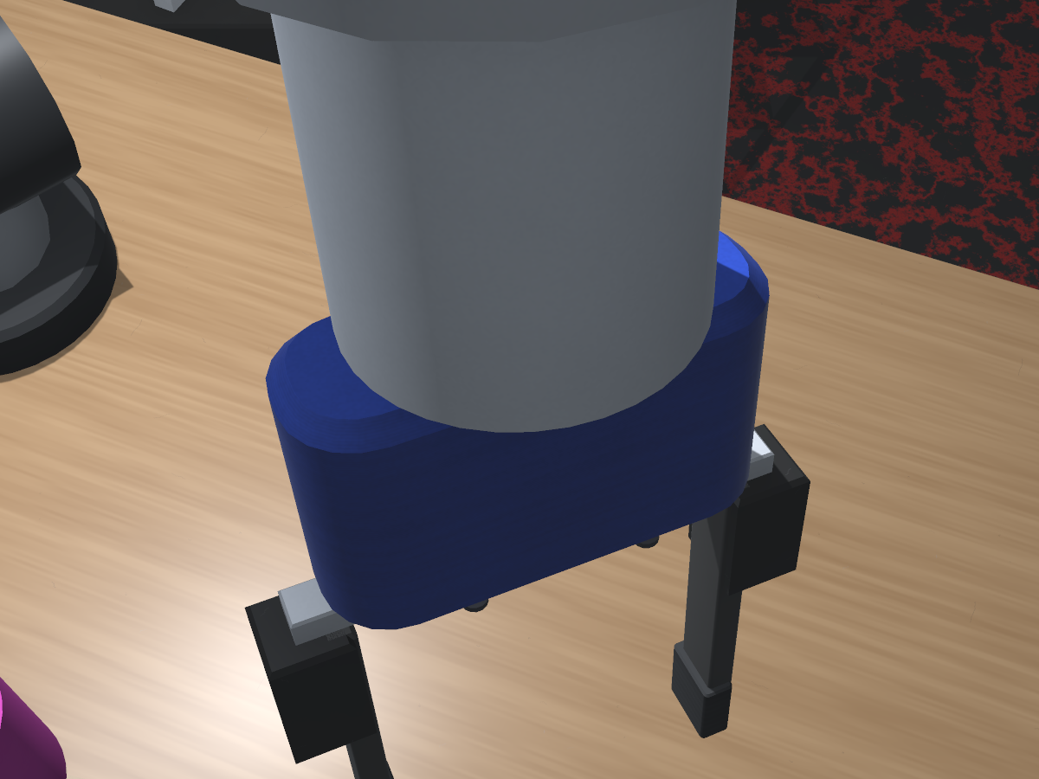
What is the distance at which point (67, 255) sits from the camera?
0.671 m

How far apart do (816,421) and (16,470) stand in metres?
0.412

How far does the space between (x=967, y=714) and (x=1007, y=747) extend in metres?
0.022

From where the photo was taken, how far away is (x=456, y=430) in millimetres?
191

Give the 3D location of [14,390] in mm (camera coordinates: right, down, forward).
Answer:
(-264, 1, 667)

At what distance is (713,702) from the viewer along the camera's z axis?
296 mm

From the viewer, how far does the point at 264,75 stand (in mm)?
793

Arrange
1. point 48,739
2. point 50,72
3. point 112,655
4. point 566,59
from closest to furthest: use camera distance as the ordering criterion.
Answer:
point 566,59 → point 48,739 → point 112,655 → point 50,72

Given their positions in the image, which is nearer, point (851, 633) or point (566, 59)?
point (566, 59)

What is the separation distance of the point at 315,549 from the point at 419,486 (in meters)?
0.026

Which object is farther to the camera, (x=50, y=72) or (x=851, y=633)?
(x=50, y=72)

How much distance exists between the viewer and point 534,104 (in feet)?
0.470

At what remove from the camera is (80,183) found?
700mm

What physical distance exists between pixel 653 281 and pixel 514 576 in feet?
0.236

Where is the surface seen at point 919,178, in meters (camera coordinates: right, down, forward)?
(0.612, -0.323, 1.952)

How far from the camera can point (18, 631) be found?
598 millimetres

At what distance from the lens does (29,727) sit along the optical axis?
519 mm

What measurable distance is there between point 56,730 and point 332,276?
46.6 centimetres

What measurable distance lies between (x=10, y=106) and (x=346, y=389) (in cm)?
45.6

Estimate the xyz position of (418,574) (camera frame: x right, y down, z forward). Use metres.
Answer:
(-0.017, 0.030, 0.209)

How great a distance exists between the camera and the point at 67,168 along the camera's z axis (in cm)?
61.9

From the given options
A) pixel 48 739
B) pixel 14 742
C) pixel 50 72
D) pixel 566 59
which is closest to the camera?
pixel 566 59

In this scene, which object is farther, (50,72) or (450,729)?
(50,72)
